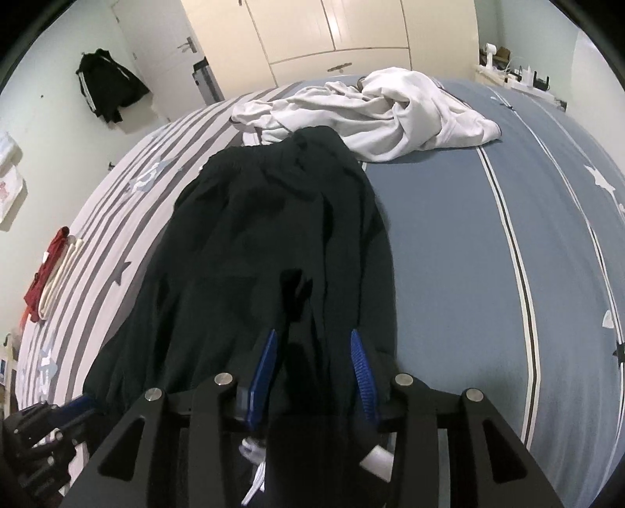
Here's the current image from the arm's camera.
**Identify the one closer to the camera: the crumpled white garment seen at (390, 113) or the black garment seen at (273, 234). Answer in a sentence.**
That's the black garment.

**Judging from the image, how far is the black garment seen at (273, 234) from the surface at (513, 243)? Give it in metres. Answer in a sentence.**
I'd say 0.234 meters.

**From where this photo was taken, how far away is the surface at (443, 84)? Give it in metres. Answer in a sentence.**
That's 0.437 meters.

